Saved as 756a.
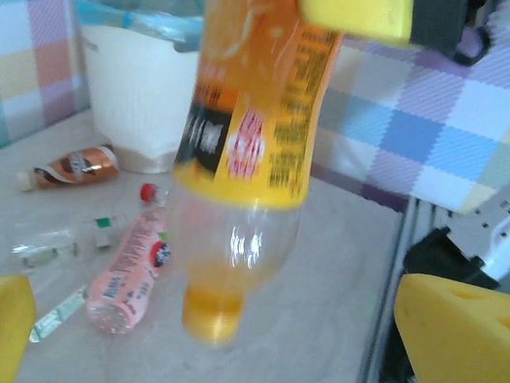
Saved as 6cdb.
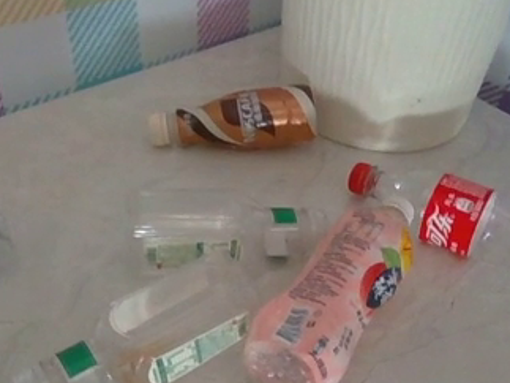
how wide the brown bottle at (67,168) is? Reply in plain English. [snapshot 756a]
Width-wise, the brown bottle at (67,168) comes in at 5.1 cm.

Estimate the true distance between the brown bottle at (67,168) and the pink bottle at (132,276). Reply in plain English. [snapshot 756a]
Straight-line distance, the brown bottle at (67,168) to the pink bottle at (132,276): 26.7 cm.

